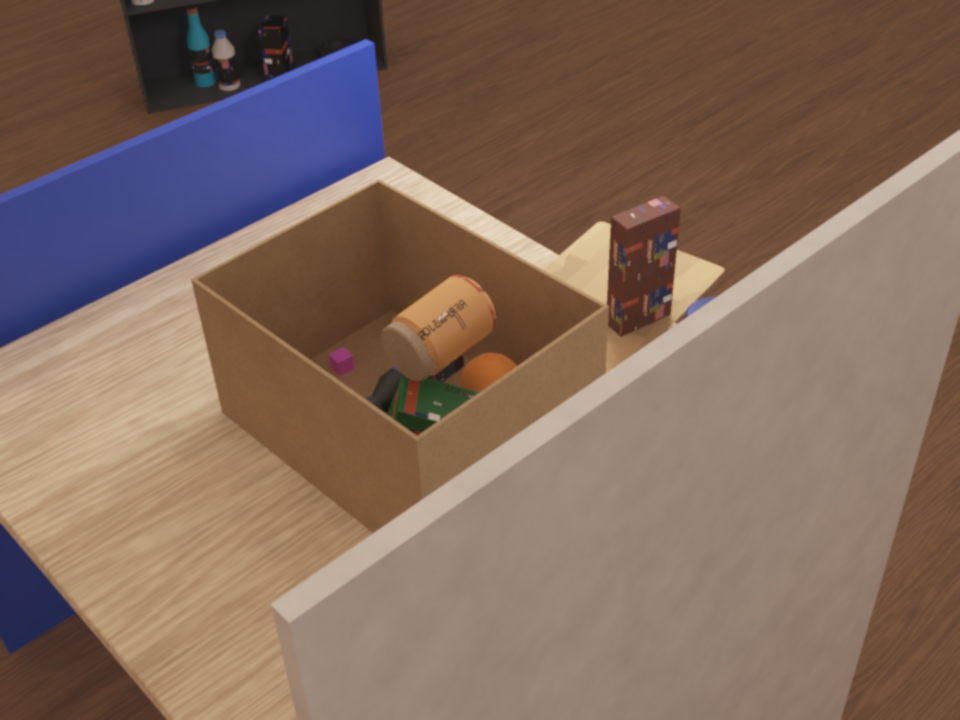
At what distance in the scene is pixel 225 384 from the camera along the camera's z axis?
5.054ft

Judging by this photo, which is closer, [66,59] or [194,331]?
[194,331]

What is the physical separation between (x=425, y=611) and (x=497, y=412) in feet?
1.60

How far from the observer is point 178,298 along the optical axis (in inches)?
70.41

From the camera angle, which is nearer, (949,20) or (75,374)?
(75,374)

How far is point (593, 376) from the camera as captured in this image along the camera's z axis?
1.44 m

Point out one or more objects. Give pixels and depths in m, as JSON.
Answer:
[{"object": "jar", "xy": [438, 328], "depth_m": 1.369}]

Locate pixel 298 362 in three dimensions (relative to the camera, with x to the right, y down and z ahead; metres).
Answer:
(-0.202, 0.003, 1.349)

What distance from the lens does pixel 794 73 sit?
3.49 meters

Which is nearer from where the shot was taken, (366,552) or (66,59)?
(366,552)

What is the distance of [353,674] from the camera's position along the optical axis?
82.7 cm

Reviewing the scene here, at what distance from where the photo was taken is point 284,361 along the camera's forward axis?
1375 mm

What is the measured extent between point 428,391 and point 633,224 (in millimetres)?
374

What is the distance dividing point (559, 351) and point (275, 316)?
423 millimetres

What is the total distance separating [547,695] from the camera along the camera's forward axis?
1.07m

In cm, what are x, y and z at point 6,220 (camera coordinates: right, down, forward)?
(-64.7, -19.1, 165.6)

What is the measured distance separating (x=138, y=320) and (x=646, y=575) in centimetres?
95.4

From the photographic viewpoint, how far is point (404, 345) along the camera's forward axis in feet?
4.49
